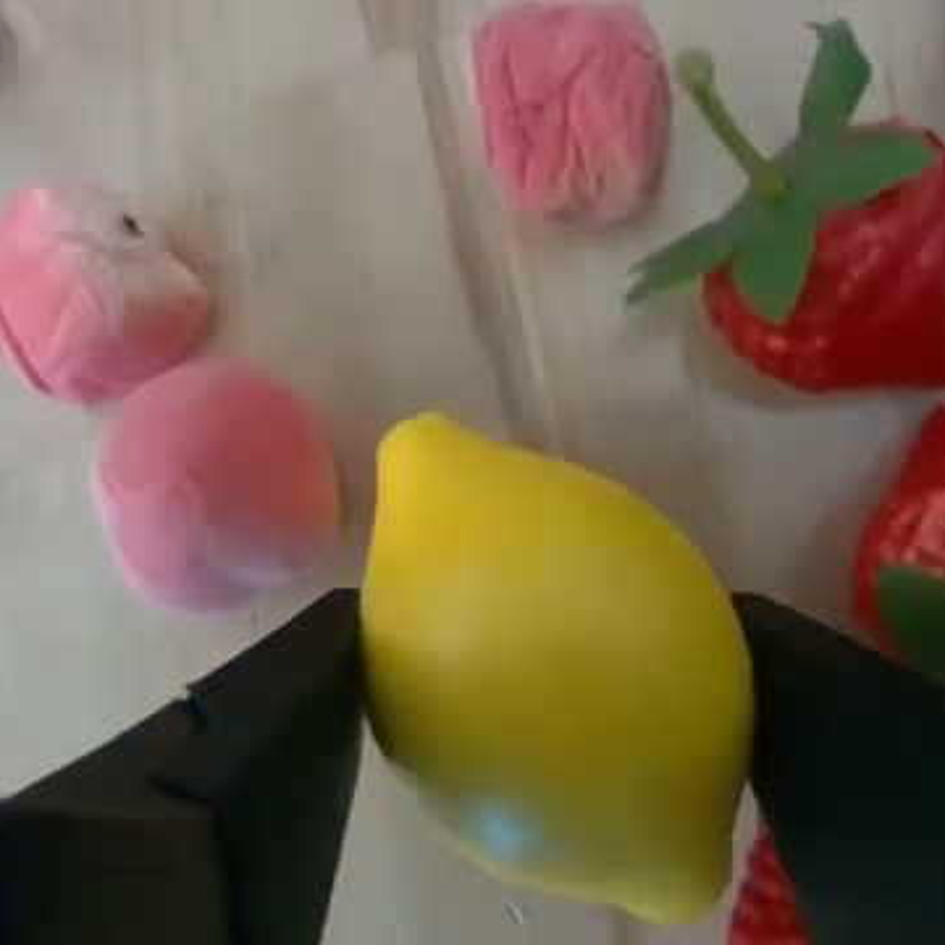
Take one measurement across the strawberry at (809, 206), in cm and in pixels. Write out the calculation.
Actual size ~ 3.8 cm
Endpoints: (809, 80), (809, 389)
Size in pixels = 389 - 80 = 309 px
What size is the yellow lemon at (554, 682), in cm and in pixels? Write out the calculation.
Actual size ~ 4.6 cm
Endpoints: (531, 882), (579, 468)
Size in pixels = sqrt((579 - 531)**2 + (882 - 468)**2) = 417 px
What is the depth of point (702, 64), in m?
0.118
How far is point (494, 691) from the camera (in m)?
0.085
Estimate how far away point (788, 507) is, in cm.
11.7
